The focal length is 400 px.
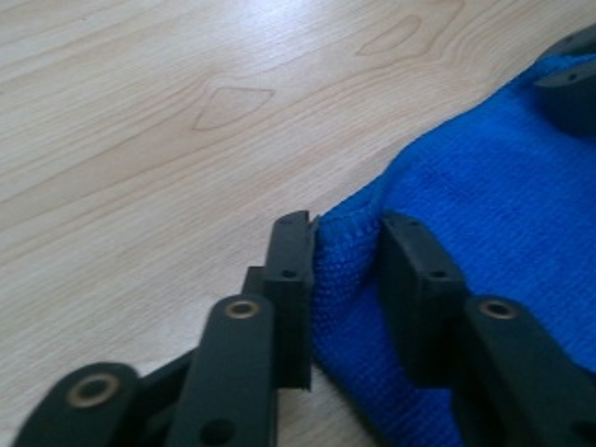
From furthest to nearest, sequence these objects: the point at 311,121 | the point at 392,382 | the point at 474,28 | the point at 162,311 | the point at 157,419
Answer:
the point at 474,28, the point at 311,121, the point at 162,311, the point at 392,382, the point at 157,419

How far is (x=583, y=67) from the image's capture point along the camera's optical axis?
0.123 metres

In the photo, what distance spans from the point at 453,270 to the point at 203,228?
72 millimetres

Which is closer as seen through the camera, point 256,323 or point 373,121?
point 256,323

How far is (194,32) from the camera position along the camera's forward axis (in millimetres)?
152

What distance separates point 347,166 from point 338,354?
0.064 m

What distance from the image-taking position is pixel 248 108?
13.7cm

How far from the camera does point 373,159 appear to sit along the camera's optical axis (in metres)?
0.132

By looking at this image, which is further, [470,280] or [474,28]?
[474,28]

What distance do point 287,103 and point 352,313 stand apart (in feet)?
0.264

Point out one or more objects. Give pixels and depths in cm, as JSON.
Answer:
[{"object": "blue cloth", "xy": [347, 244], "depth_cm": 9.2}]

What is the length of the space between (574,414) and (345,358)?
0.047 meters

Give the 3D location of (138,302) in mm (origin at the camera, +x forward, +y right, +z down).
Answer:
(106, -42, 21)

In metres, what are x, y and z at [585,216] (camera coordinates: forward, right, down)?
(0.108, 0.078, -0.002)

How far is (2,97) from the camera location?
0.133 metres

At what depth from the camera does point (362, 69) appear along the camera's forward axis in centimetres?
14.9

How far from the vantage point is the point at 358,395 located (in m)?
0.085

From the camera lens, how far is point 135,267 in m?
0.110
